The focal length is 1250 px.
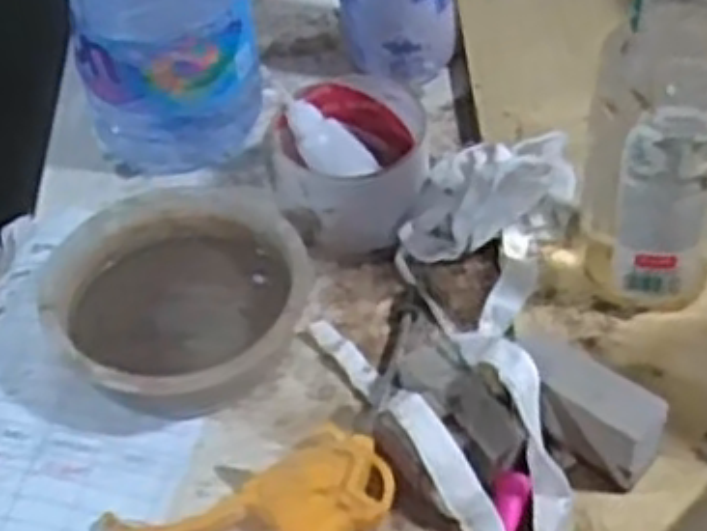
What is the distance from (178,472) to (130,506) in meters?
0.03

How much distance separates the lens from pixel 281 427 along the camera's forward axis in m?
0.59

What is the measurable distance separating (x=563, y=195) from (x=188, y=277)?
19.7 centimetres

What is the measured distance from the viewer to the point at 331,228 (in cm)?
64.4

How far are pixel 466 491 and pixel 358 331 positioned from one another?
0.12 metres

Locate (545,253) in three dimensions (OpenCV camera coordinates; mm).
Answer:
(97, -6, 632)

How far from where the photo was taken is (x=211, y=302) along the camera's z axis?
0.64m

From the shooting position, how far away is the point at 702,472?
1.771 ft

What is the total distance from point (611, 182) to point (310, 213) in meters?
0.16

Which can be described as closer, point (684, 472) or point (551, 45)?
point (684, 472)

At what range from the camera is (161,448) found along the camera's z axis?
1.912 ft

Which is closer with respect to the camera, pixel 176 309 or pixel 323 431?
pixel 323 431

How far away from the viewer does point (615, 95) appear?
0.53 meters

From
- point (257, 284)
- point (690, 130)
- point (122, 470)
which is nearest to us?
point (690, 130)

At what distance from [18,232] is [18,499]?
0.606 ft

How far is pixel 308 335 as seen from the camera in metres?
0.62

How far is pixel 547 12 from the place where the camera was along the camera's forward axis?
75.4cm

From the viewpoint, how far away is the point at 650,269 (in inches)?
22.69

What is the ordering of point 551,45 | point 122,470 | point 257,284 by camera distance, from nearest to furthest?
point 122,470 → point 257,284 → point 551,45

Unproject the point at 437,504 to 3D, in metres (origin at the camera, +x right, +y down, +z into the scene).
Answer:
(0.037, 0.104, 0.547)

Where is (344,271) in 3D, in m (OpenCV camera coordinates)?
(-0.005, 0.003, 0.660)

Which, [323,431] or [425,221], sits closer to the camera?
[323,431]

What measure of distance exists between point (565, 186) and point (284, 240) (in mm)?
147
